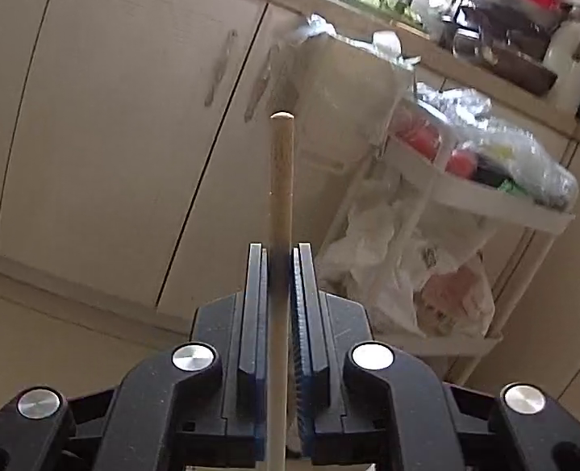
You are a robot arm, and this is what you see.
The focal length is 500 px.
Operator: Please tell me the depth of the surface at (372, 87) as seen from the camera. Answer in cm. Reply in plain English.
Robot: In this image, the depth of the surface at (372, 87) is roughly 71.7 centimetres.
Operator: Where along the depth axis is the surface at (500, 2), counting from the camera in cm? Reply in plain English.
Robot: From the look of it, the surface at (500, 2) is 104.4 centimetres from the camera.
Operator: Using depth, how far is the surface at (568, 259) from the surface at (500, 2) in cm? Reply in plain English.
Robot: The estimated distance from the surface at (500, 2) to the surface at (568, 259) is 63.4 centimetres.
